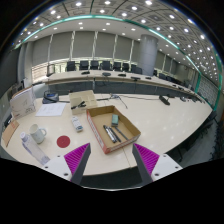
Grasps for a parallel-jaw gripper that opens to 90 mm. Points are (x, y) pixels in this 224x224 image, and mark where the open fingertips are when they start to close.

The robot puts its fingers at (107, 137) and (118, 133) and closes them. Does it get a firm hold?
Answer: Yes

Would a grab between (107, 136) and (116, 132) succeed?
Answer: Yes

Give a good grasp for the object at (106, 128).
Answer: [[106, 135], [116, 132]]

